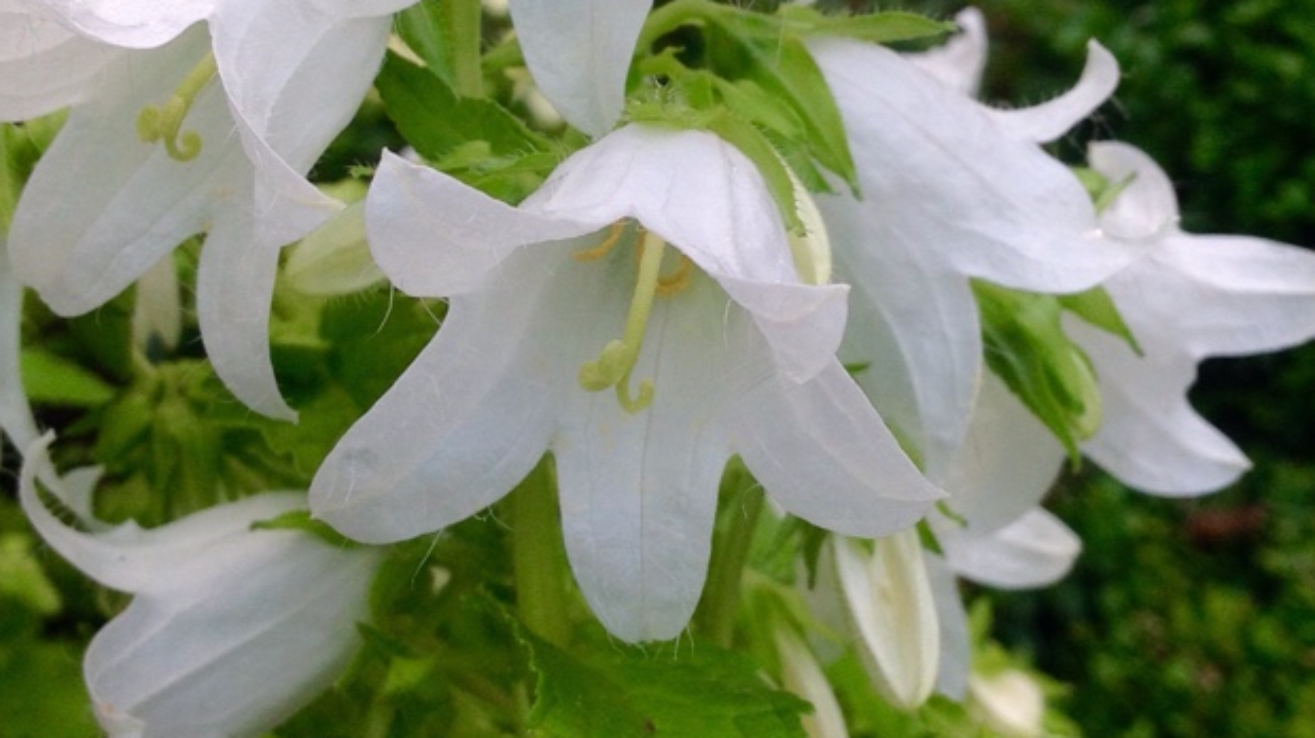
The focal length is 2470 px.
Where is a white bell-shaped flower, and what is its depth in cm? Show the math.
Position in the image: (614, 372)
Opposite edges: (380, 266), (936, 490)
Span in the image = √((936 − 380)² + (490 − 266)²) = 599 px
Actual span ≈ 4.9 cm
Depth = focal length × actual span / span in the image = 2470 × 4.9 / 599 = 20.2 cm
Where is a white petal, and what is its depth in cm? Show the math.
Position in the image: (656, 467)
Opposite edges: (614, 633), (707, 280)
Span in the image = √((707 − 614)² + (633 − 280)²) = 365 px
Actual span ≈ 3.0 cm
Depth = focal length × actual span / span in the image = 2470 × 3.0 / 365 = 20.3 cm
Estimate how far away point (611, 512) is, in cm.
20.4
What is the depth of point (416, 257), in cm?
18.4
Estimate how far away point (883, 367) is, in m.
0.221
